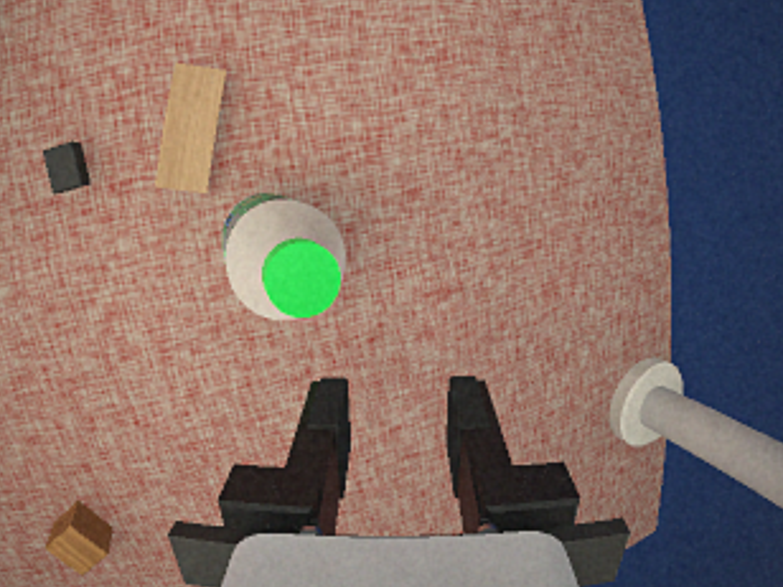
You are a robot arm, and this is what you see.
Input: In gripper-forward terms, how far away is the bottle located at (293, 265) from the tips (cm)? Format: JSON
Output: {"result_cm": 4.9}
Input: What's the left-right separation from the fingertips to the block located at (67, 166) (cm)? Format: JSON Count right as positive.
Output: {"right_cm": -19.1}
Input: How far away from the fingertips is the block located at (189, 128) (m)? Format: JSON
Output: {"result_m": 0.219}
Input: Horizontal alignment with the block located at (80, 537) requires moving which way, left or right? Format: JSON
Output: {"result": "left"}
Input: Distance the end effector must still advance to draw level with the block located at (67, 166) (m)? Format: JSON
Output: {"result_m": 0.123}
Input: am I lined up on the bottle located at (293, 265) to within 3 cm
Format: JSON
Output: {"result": false}
